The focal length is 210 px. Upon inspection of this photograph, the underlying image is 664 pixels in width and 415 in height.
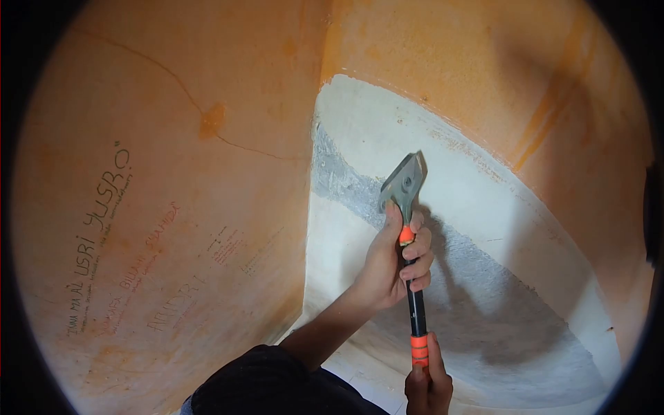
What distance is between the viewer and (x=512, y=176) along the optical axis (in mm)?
161

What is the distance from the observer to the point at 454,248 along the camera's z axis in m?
0.28

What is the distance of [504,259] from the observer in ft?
0.74

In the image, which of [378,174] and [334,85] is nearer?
[334,85]

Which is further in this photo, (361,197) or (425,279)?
(361,197)

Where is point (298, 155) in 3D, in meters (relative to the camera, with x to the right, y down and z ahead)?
(-0.055, -0.087, 0.301)

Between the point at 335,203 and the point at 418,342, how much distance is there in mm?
275

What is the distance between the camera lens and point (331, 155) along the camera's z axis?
12.50 inches

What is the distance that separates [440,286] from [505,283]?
0.451 ft

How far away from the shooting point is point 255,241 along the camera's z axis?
35.7cm

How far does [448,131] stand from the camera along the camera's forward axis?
0.598 ft

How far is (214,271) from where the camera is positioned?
287 mm

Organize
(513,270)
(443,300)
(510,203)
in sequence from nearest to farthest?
(510,203), (513,270), (443,300)

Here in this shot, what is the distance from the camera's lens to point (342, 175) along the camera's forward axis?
33.3cm

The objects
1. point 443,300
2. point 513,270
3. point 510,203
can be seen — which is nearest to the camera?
point 510,203

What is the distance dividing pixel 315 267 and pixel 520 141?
2.217 ft

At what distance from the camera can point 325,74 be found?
0.22m

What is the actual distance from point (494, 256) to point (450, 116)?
0.20m

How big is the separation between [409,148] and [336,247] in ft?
1.16

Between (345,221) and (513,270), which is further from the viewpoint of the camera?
(345,221)

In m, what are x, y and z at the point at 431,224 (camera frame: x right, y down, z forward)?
(0.136, 0.015, 0.282)

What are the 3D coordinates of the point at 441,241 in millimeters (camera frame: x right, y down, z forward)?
(158, 41, 288)

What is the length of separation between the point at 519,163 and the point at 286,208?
35.5 centimetres
